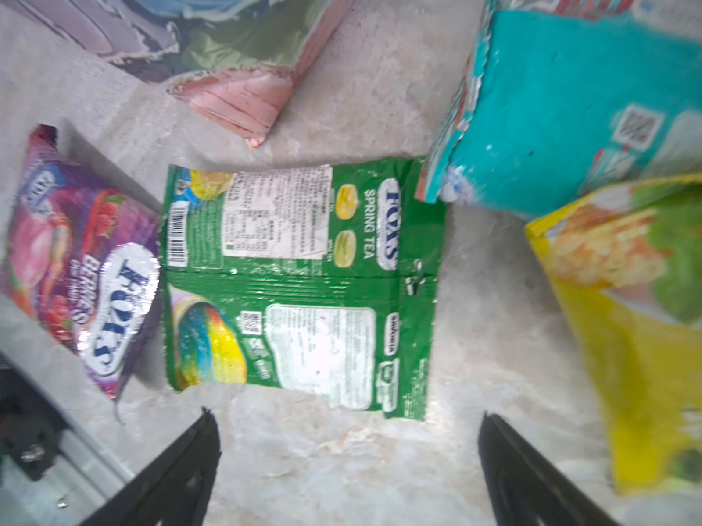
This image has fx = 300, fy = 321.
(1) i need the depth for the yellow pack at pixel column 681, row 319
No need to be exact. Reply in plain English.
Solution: The camera sees the yellow pack at pixel column 681, row 319 at a depth of 9 centimeters.
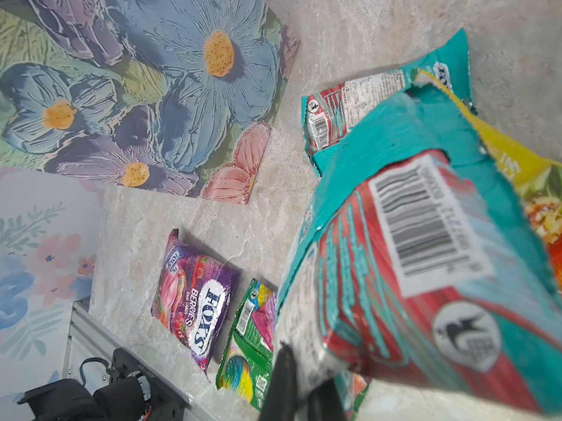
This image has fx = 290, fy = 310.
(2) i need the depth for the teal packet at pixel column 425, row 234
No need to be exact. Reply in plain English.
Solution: The camera sees the teal packet at pixel column 425, row 234 at a depth of 7 centimeters.
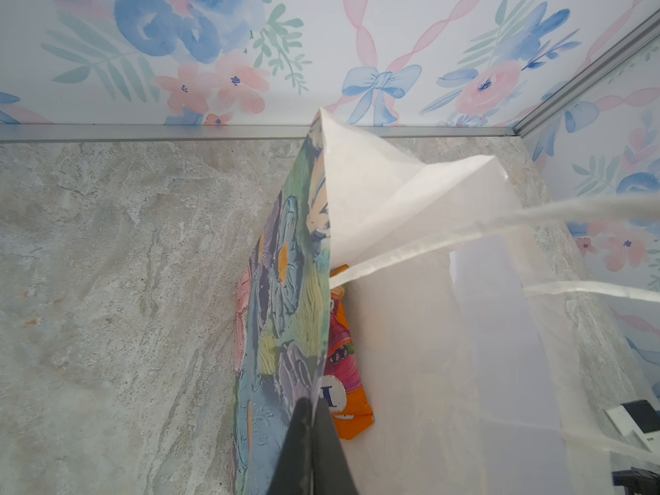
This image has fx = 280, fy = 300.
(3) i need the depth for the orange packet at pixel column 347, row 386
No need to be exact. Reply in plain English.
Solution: The camera sees the orange packet at pixel column 347, row 386 at a depth of 27 centimeters.
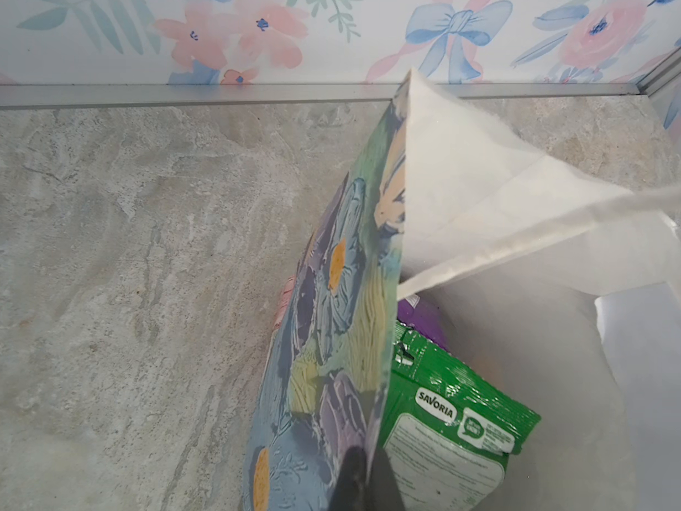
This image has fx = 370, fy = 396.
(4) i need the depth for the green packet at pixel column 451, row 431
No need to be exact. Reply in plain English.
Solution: The camera sees the green packet at pixel column 451, row 431 at a depth of 18 centimeters.
